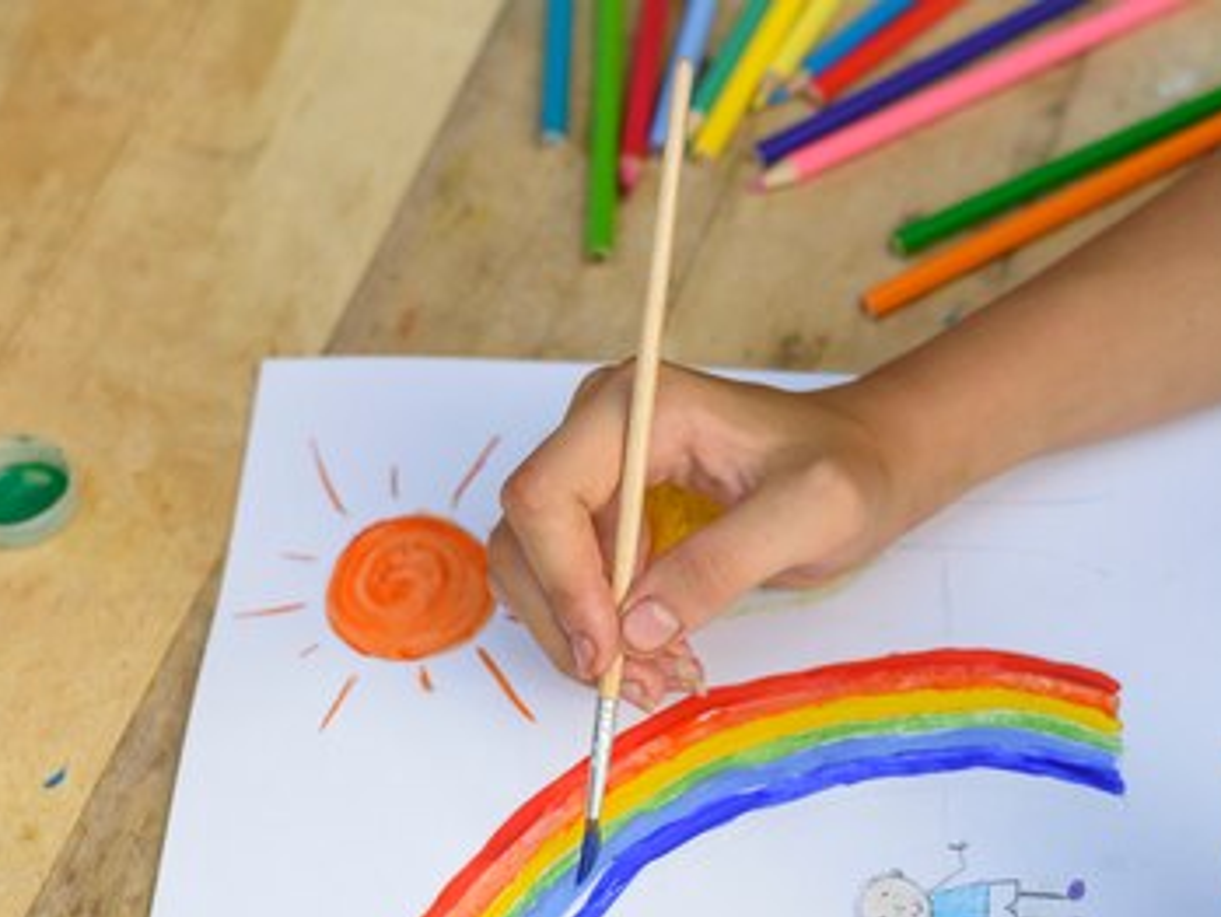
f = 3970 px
- Using depth, how far is the orange pencil at x=1072, y=201 from the paintbrush at x=634, y=453?
[A] 0.120 metres
[B] 0.183 metres
[C] 0.279 metres
- B
- Between the green pencil at x=1114, y=145 and pixel x=306, y=782, what's the distance?
[A] 0.279 metres
[B] 0.142 metres
- A
- Please verify whether the lens is less than 2 metres from the orange pencil at x=1072, y=201.
[A] Yes
[B] No
- A
- camera to the green pencil at x=1114, y=145 distance pls
[A] 3.402 metres
[B] 1.032 metres
[C] 0.568 metres
[D] 1.874 metres
- B
- Roughly how far is pixel x=187, y=589 from pixel x=138, y=404 in the actual scene?
[A] 0.034 metres
[B] 0.062 metres
- B
- Give me the depth of the paintbrush at x=634, y=453.
[A] 1.925 metres
[B] 0.902 metres
[C] 4.112 metres
[D] 8.782 metres
- B
